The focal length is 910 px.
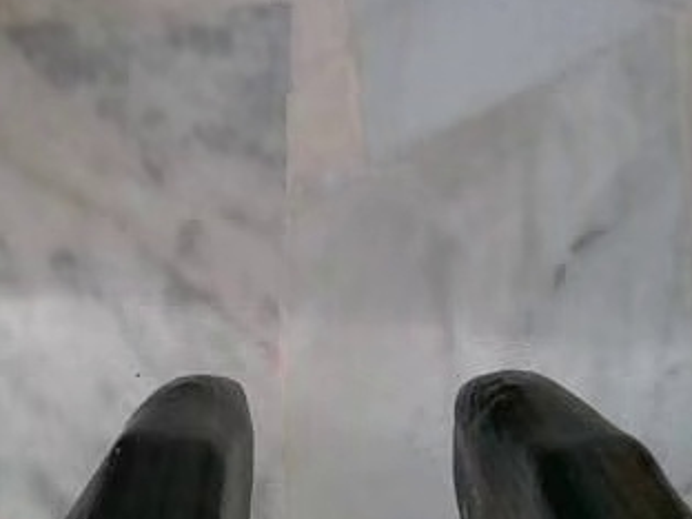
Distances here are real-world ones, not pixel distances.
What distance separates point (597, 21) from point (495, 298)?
0.846 ft

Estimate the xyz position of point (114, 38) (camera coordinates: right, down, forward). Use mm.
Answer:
(-217, -206, 846)

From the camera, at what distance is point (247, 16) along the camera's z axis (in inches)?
32.86

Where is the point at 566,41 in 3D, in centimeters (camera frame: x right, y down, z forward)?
(18.5, -18.2, 78.5)

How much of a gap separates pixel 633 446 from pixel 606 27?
76.2 cm

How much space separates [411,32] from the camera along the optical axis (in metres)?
0.807

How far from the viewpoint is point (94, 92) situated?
83.1 centimetres

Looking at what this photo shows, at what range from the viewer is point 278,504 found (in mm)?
687

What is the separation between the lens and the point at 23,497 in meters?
0.725

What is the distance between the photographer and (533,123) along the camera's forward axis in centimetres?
76.3

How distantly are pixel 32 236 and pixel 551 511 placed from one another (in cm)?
78.7

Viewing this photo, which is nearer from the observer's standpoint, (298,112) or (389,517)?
(389,517)

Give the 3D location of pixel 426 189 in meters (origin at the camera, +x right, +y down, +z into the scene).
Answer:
(0.066, -0.057, 0.756)

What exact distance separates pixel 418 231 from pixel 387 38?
0.603 feet

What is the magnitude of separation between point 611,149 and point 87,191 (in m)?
0.450

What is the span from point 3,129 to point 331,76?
31.2 centimetres

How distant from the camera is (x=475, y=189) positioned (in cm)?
75.0

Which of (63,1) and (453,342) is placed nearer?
(453,342)

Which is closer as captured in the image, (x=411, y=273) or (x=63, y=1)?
(x=411, y=273)

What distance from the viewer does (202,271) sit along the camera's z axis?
2.489 ft

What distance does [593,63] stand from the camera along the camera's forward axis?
0.774m
